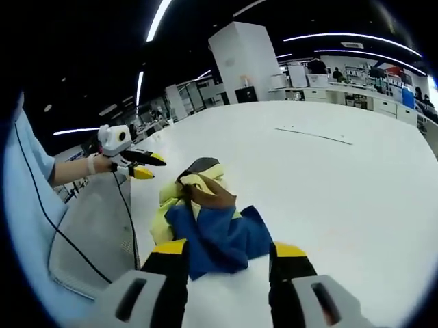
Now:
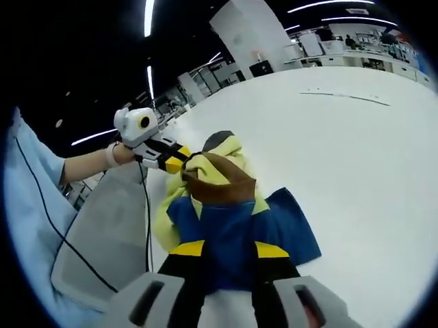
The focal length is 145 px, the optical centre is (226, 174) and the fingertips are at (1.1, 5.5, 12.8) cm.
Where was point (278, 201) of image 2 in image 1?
[248, 215]
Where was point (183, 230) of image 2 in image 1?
[179, 230]
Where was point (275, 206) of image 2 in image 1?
[247, 216]
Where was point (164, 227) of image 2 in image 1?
[161, 227]
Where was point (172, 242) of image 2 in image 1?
[168, 237]
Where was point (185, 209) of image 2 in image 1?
[183, 214]
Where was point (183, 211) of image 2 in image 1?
[181, 215]
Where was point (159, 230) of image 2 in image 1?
[157, 229]
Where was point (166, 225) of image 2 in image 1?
[163, 226]
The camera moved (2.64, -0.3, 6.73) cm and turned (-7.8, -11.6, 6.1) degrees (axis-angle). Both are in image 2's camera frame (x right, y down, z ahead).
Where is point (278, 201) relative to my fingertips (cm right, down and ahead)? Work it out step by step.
Match in image 1: (248, 215)
Lens distortion: small
With the camera's turn undone = (248, 215) rotated by (7.8, 11.6, -6.1) degrees = (282, 192)
Disparity in y = 192 - 201 = -9 px, too small to triangulate
Depth by eye: about 14.2 cm
Right of the camera: about 5.5 cm
Down from the camera: about 2.8 cm
Offset = (right, down, depth) - fingertips = (5.5, 2.8, 14.2) - (1.1, 5.5, 12.8) = (4.4, -2.7, 1.4) cm
Between the fingers? no
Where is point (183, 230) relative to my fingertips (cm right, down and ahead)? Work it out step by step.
Match in image 1: (179, 230)
Lens distortion: small
With the camera's turn undone = (179, 230) rotated by (7.8, 11.6, -6.1) degrees = (216, 209)
Disparity in x = 216 - 183 = 33 px
Pixels from centre = 216 - 226 = -10 px
Depth = (focal length * move right - pixels from centre * move ahead) / disparity = (145 * 2.64 - (-10) * 6.73) / 33 = (382.8 - (-67.3)) / 33 = 450.1 / 33 = 13.6 cm
Right of the camera: about -4.4 cm
Down from the camera: about 5.8 cm
Offset = (right, down, depth) - fingertips = (-4.4, 5.8, 13.6) - (1.1, 5.5, 12.8) = (-5.5, 0.3, 0.8) cm
Between the fingers? no
